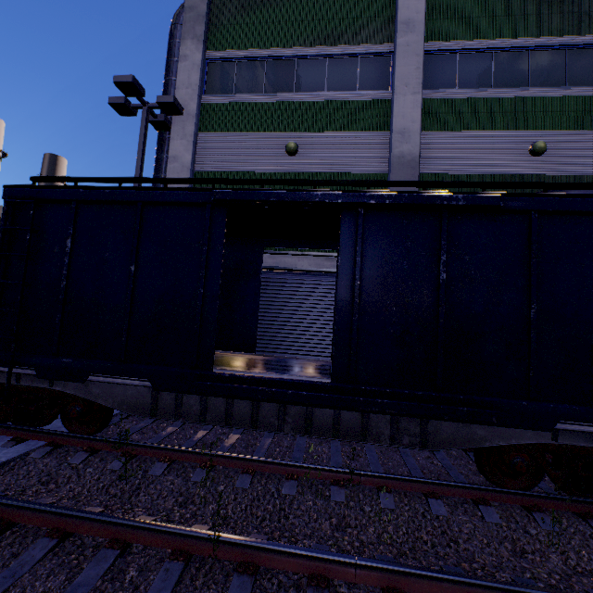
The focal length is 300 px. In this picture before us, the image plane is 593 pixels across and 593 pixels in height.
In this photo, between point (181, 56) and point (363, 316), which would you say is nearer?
point (363, 316)

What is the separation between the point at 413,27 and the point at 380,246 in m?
10.4

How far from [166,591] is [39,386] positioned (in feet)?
15.2

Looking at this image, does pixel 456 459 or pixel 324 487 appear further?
pixel 456 459

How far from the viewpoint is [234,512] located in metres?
4.25

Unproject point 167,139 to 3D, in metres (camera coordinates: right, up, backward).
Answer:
(-5.27, 6.40, -12.09)

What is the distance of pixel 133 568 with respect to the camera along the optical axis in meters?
3.12

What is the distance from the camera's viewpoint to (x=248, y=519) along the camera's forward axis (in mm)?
4156

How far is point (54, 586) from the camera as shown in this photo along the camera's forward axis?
2.87 m

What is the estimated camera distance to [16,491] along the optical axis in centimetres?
436

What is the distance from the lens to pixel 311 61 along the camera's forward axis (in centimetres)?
1101

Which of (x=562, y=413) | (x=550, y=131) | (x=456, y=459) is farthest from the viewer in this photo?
(x=550, y=131)

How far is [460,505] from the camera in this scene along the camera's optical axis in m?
4.62

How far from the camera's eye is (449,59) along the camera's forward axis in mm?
10414

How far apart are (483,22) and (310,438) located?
1457 centimetres

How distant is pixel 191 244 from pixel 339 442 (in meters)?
5.27

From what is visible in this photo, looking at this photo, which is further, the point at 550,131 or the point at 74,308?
the point at 550,131

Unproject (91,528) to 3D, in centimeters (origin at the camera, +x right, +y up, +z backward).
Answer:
(-243, -274, -350)

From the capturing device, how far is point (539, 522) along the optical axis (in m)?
4.33

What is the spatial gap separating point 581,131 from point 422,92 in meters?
5.22

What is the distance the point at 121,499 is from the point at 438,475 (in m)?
5.39

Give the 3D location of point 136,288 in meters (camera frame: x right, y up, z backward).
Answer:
(-2.89, 0.14, -5.36)

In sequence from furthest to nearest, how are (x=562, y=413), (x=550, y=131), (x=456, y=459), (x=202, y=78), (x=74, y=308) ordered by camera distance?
(x=202, y=78), (x=550, y=131), (x=456, y=459), (x=74, y=308), (x=562, y=413)
